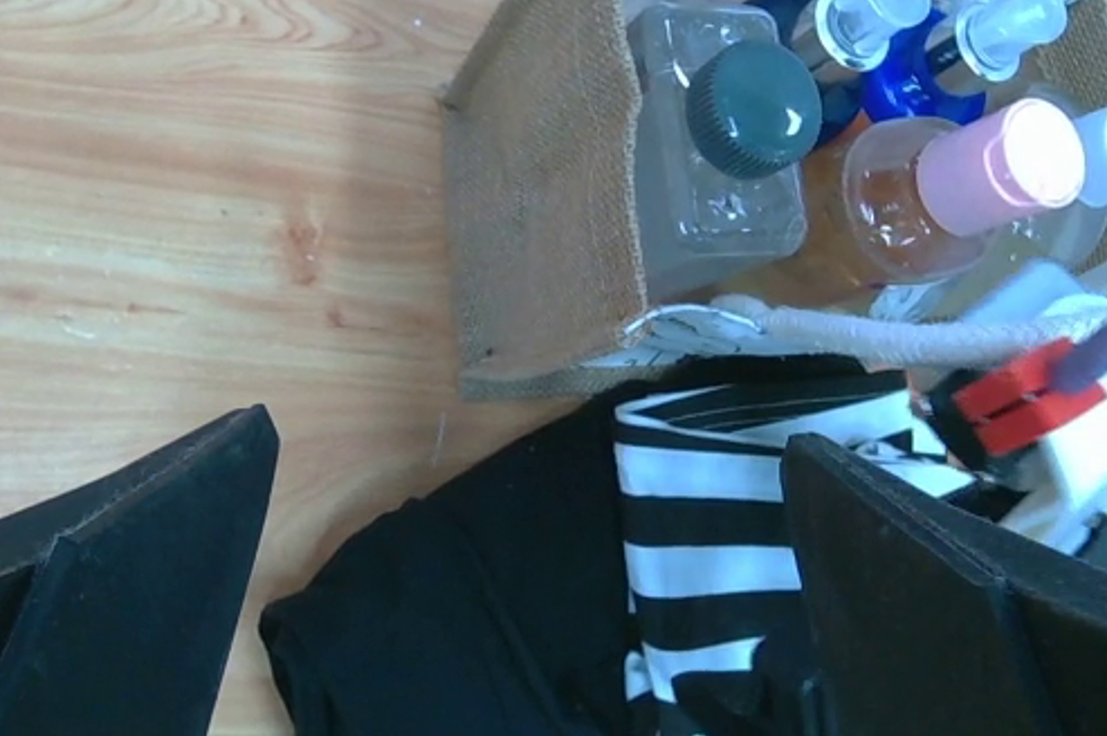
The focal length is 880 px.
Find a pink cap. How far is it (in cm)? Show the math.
Location: (1013, 164)
Edges: (984, 119), (1017, 219)
Size in pixels = √((1017 - 984)² + (219 - 119)²) = 105 px
True size ≈ 2.8 cm
Distance = focal length · true size / size in pixels = 880 · 2.8 / 105 = 23.5 cm
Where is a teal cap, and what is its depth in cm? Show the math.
Location: (753, 102)
Edges: (692, 139), (815, 78)
Size in pixels = √((815 - 692)² + (139 - 78)²) = 137 px
True size ≈ 3.7 cm
Distance = focal length · true size / size in pixels = 880 · 3.7 / 137 = 23.8 cm
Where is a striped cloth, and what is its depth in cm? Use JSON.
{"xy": [712, 580], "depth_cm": 34.3}
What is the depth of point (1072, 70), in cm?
32.9
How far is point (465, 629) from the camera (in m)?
0.32
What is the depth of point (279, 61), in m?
0.37
